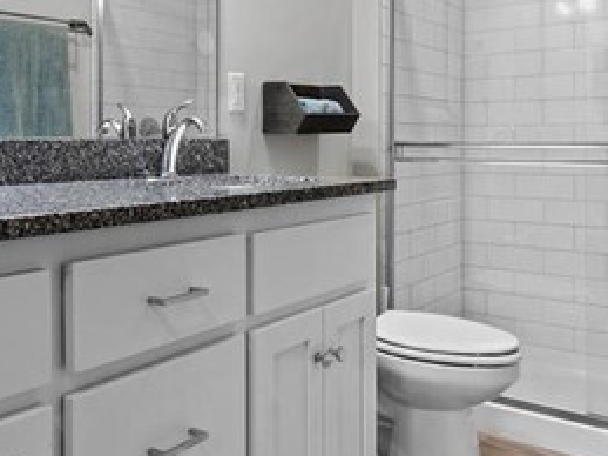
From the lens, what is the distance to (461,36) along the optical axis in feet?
10.0

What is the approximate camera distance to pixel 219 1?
204 centimetres

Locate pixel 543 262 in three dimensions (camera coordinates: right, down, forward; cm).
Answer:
(97, 12, 311)

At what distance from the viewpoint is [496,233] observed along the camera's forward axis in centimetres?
318

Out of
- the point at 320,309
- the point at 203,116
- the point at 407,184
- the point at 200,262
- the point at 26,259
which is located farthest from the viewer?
the point at 407,184

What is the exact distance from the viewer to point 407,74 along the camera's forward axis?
9.25ft

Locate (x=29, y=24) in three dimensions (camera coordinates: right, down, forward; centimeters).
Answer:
(-63, -46, 157)

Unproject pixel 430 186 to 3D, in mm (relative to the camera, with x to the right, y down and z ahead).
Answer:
(502, -177, 2966)

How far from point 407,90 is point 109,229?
1.95 m

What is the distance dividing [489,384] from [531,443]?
62cm

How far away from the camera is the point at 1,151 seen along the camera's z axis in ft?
4.97

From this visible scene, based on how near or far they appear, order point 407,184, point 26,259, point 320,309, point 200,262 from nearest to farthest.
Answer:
1. point 26,259
2. point 200,262
3. point 320,309
4. point 407,184

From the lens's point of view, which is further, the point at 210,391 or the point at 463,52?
the point at 463,52

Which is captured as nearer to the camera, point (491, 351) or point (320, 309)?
point (320, 309)

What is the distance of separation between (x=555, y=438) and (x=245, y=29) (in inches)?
64.6

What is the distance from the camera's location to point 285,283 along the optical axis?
4.88ft

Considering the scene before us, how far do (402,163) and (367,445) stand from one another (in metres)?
1.26

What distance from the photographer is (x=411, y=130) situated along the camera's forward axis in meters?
2.85

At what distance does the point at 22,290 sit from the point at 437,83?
2327mm

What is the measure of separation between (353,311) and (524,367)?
1504mm

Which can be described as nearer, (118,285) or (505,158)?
(118,285)

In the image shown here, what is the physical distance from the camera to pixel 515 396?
2709 mm

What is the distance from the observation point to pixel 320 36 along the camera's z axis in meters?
2.52
